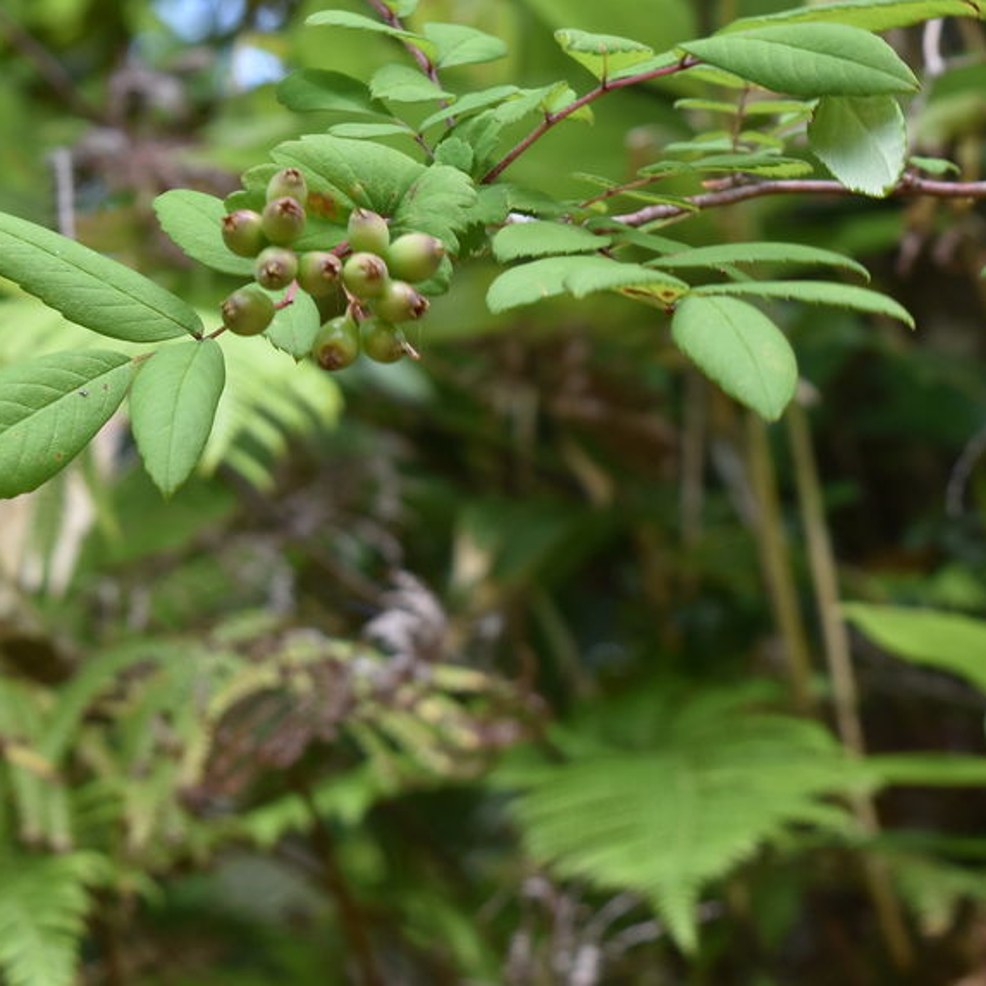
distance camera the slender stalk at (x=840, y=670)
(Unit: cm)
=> 67.8cm
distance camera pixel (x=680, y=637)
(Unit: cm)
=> 76.6cm
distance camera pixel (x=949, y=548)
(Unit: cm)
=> 78.1cm
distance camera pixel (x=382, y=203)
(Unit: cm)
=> 33.9cm
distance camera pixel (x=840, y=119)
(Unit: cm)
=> 35.5cm
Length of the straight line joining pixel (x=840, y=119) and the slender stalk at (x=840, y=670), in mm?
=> 356mm
